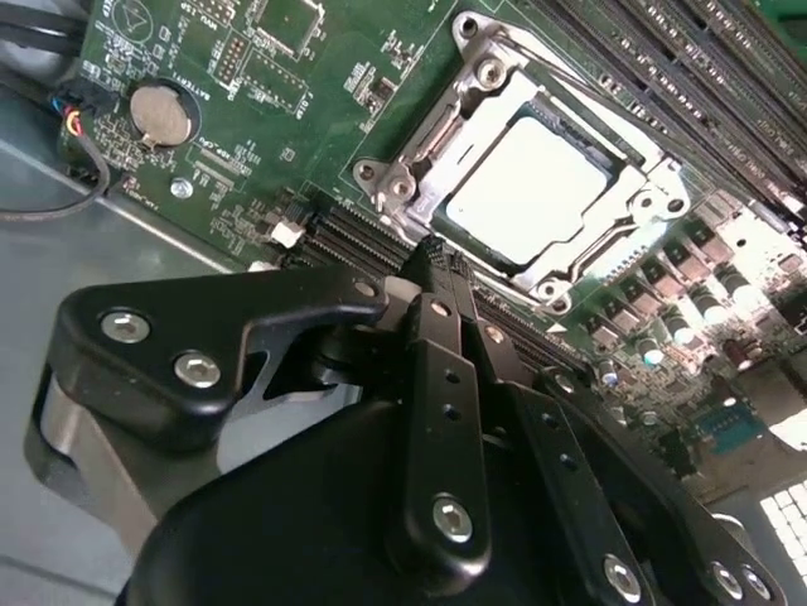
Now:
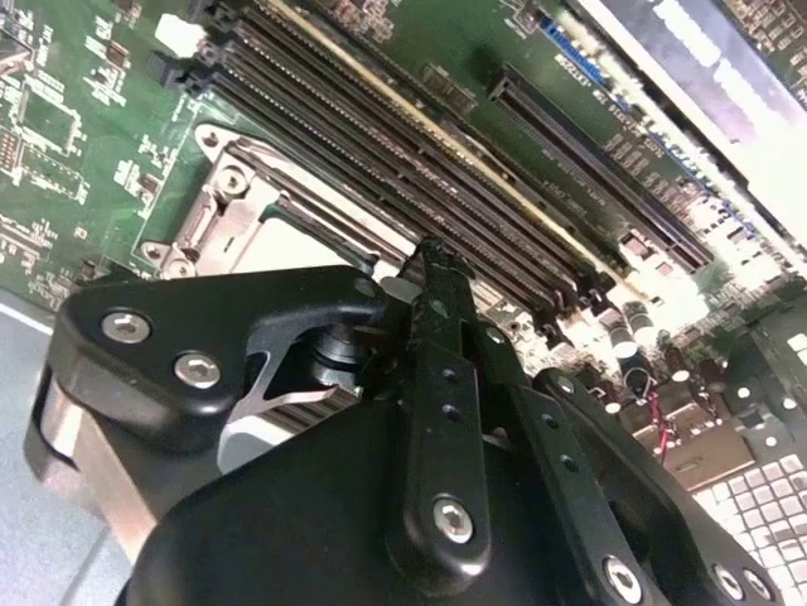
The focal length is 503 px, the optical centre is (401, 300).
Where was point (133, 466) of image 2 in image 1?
on the gripper
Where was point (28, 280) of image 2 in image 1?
[212, 218]
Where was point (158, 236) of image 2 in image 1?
[374, 153]
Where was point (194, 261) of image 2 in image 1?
[419, 178]
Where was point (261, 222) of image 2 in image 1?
[509, 125]
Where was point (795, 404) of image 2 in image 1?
out of view
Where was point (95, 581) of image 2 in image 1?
hidden
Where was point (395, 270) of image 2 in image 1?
[641, 176]
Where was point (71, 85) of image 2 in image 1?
out of view
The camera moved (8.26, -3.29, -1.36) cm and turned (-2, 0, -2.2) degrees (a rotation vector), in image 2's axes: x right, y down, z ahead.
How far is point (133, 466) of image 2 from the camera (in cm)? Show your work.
Same point in image 1: it moves with the camera, so can't triangulate
Estimated depth: about 6.5 cm
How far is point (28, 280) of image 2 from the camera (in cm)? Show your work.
Same point in image 1: (212, 218)
Lens distortion: small
Without the rotation = (212, 218) rotated by (2, 0, 2.2) degrees = (214, 193)
Disparity in x = 214 - 28 = 186 px
Pixels from centre = 214 - 401 = -187 px
Depth = (focal length * move right - pixels from centre * move ahead) / disparity = (503 * 8.26 - (-187) * (-1.36)) / 186 = (4154.78 - 254.32) / 186 = 3900.46 / 186 = 21.0 cm
